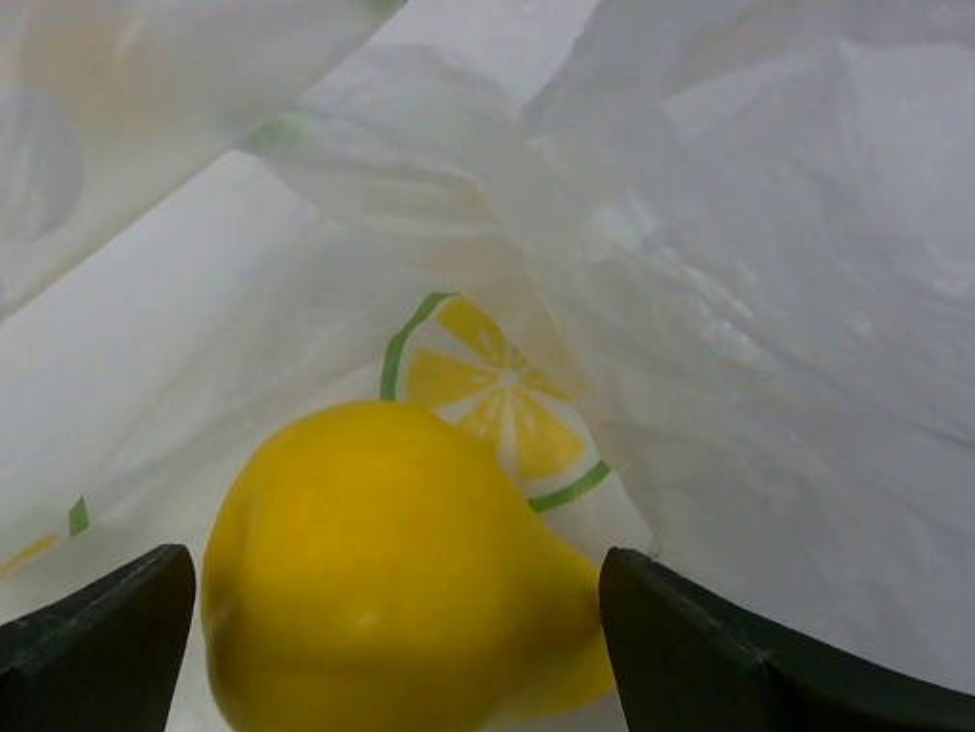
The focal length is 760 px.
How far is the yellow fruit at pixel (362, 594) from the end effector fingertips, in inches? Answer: 1.1 in.
